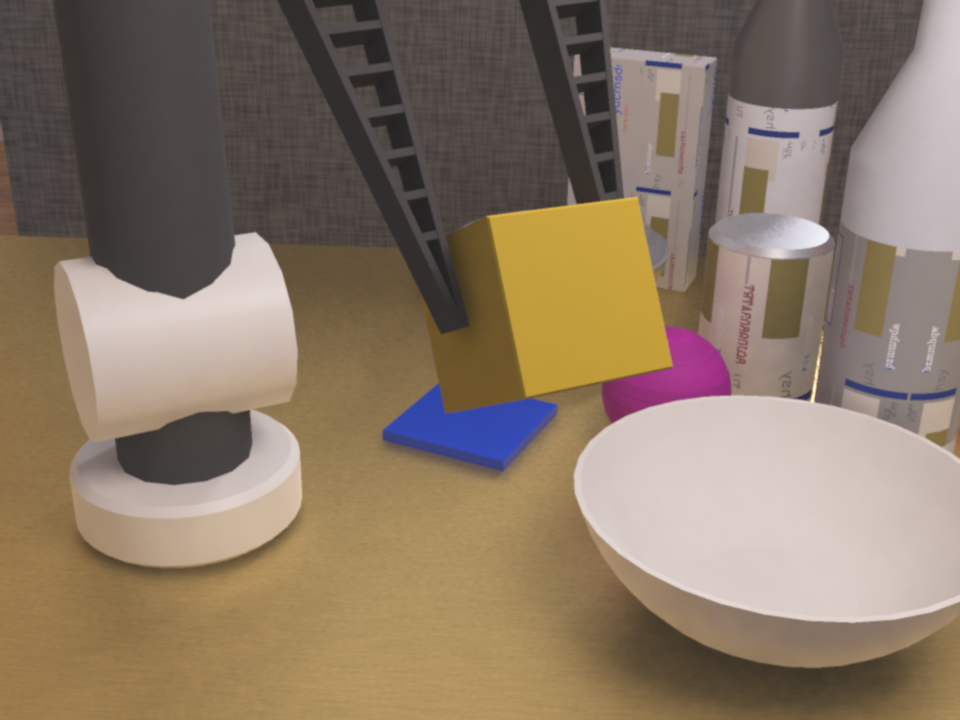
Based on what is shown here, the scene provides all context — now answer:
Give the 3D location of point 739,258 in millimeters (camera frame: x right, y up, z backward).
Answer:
(151, 59, -712)

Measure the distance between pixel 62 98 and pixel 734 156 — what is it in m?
0.744

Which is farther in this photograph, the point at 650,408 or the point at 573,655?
the point at 650,408

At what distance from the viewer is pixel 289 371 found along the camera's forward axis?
59.6 cm

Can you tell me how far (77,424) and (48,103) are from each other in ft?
2.168

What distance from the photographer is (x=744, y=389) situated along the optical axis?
2.430 ft

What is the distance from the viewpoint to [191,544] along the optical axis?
1.939ft

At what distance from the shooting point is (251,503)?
0.599 meters

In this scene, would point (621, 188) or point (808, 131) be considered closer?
point (621, 188)

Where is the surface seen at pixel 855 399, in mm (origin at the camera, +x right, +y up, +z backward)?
(194, -20, -633)

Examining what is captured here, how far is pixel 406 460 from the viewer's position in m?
0.698

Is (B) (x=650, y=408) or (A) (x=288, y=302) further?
(B) (x=650, y=408)

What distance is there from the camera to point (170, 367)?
56.3 centimetres

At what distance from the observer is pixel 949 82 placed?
1.874 ft

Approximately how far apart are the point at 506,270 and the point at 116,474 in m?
0.418

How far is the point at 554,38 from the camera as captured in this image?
0.273 meters

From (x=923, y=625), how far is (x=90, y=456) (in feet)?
1.326

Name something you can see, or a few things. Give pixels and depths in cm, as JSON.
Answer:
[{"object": "bowl", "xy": [778, 526], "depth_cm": 62.7}, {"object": "can", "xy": [767, 301], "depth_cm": 71.4}]
